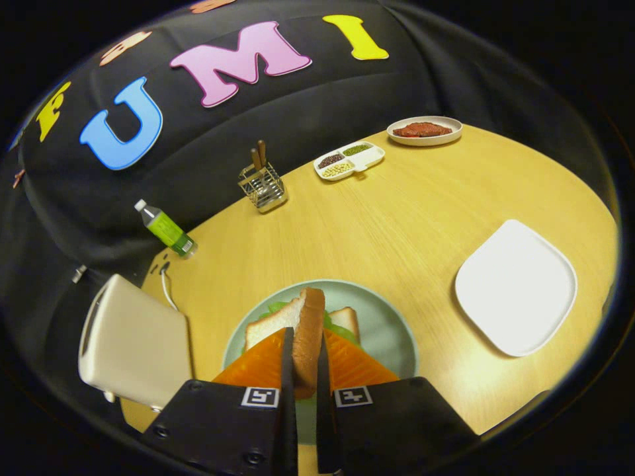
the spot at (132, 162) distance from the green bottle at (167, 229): 32.3 centimeters.
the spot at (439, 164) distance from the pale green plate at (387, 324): 32.6 centimeters.
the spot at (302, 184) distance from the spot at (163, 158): 44.5 centimeters.
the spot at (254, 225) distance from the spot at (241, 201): 21.0 centimeters.
